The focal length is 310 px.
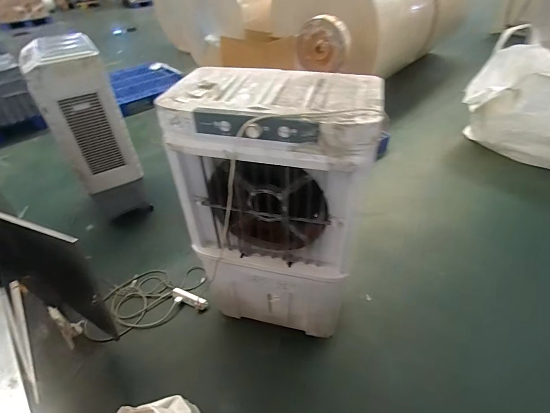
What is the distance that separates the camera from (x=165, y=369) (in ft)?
5.433

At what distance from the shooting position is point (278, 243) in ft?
4.076

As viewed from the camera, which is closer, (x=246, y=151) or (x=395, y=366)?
(x=246, y=151)

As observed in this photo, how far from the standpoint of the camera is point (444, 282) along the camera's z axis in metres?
1.752

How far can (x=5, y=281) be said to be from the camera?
0.989m

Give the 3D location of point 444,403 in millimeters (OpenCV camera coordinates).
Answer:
(844, 983, 1560)

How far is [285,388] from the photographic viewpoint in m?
1.714

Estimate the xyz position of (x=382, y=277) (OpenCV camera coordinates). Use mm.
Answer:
(700, 461, 2037)

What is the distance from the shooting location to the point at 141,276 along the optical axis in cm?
196.5

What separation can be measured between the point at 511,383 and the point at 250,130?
1.594 metres

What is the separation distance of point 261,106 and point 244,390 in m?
1.482

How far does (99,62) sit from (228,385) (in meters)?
1.933

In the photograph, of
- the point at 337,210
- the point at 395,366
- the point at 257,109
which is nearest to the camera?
the point at 257,109

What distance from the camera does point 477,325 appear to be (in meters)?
1.591

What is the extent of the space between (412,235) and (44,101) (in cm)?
222.9

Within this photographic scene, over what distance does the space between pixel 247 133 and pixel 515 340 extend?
157.2 cm

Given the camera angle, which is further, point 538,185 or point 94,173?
point 94,173

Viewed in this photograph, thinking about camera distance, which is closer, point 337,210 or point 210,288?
point 337,210

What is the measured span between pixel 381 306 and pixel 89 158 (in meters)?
2.064

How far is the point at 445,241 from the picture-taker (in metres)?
1.773

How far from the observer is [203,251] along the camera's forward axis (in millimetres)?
1315

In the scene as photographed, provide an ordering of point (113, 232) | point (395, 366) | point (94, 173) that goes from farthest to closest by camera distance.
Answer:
point (113, 232), point (94, 173), point (395, 366)

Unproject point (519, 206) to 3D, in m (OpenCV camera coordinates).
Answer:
(1.236, 0.001, 1.582)
